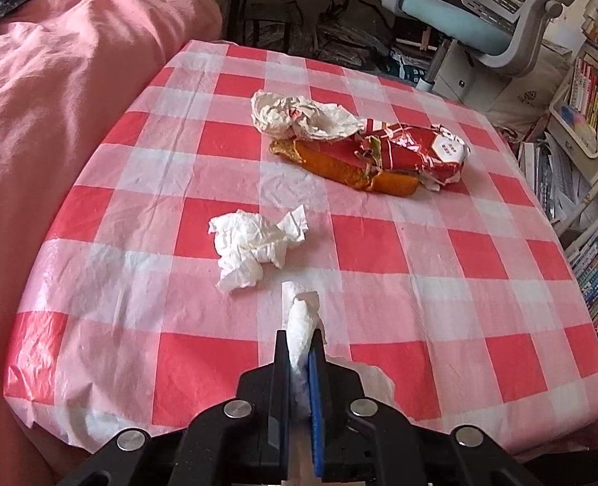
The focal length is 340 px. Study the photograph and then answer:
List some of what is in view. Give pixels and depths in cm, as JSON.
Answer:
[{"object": "crumpled tissue", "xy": [254, 248], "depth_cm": 21.2}, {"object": "checked table", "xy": [406, 248], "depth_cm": 26.6}, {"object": "grey office chair", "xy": [502, 14], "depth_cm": 58.3}, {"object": "white tissue", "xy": [304, 323], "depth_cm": 11.3}, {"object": "crumpled white wrapper", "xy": [300, 114], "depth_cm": 31.2}]

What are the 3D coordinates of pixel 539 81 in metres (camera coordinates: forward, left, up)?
(0.756, -0.719, 0.488)

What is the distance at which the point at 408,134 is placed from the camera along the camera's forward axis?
13.03 inches

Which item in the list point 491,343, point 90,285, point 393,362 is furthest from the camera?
point 491,343

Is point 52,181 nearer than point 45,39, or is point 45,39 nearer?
point 52,181

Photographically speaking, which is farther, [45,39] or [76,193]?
[45,39]

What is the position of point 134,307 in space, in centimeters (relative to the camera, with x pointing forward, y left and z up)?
(18.3, 9.6, -3.7)

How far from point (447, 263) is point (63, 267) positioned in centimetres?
28.5

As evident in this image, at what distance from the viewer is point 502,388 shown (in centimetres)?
20.0

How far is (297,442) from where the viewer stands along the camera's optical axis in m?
0.086

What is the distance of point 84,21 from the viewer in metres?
0.321

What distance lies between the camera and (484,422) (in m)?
0.181

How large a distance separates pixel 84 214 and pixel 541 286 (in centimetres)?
40.1

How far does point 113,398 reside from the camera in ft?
0.464

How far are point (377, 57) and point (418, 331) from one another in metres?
1.481

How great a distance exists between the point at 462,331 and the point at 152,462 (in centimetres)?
22.7

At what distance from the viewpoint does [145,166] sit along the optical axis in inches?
10.06

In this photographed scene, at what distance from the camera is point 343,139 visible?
307mm
